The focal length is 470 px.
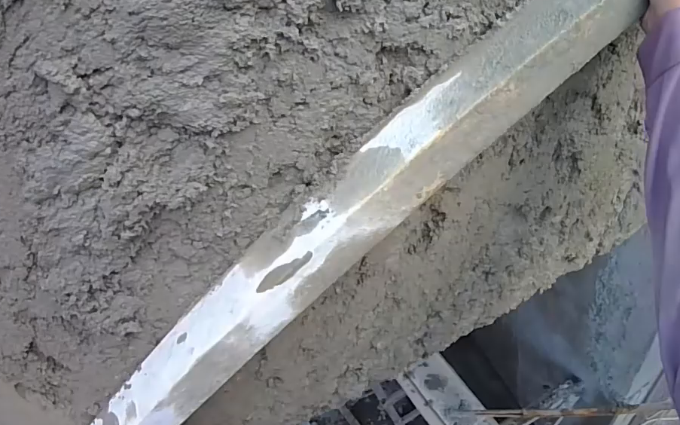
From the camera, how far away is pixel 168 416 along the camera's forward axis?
35.6cm

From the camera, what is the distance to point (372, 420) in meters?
3.652

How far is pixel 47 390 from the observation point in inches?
14.48

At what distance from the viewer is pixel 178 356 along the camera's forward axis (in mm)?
350

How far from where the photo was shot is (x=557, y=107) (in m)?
0.388

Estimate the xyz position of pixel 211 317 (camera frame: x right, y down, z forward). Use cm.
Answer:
(-10.1, 7.8, 34.2)

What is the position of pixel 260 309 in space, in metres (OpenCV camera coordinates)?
(-0.058, 0.068, 0.326)

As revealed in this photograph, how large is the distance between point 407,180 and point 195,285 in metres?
0.191

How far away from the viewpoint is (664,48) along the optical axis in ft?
0.841

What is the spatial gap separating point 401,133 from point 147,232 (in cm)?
19.6

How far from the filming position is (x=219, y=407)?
1.533 ft

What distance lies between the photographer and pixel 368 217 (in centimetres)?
31.0

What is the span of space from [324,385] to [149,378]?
0.724 feet

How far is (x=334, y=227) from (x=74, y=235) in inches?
7.39

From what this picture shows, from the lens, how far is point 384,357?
1.720 ft

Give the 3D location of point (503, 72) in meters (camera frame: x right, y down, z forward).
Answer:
(0.104, -0.093, 0.282)
